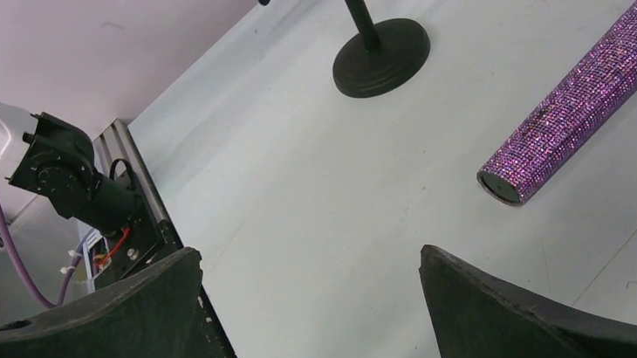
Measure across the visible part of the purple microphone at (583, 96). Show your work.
Actual size ≈ 3.9 cm
Opposite edges: (565, 78), (607, 120)
Size in the image = sqrt((607 - 565)^2 + (120 - 78)^2) = 59 px
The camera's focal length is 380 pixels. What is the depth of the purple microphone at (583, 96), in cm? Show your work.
Distance = focal length * actual size / size in the image = 380 * 3.9 / 59 = 25.1 cm
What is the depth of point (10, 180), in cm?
37.9
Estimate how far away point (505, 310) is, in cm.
8.5
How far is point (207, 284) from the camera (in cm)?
37.4
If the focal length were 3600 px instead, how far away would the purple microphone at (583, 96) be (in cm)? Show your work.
Distance = focal length * actual size / size in the image = 3600 * 3.9 / 59 = 238.0 cm
